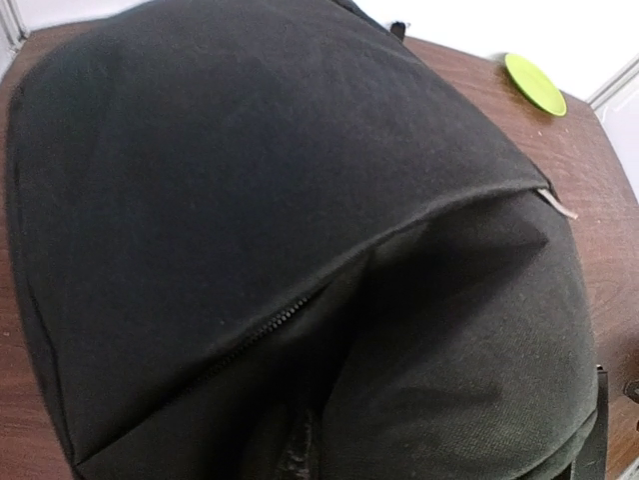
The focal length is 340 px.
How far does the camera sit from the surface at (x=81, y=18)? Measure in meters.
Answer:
0.314 m.
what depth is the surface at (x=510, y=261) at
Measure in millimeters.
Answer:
91 mm.
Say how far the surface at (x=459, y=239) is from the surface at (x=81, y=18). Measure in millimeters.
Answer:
560 mm.
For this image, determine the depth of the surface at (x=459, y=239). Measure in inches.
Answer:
3.9 in.
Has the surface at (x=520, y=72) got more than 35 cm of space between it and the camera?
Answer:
Yes.
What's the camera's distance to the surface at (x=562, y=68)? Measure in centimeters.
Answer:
51.9 cm.
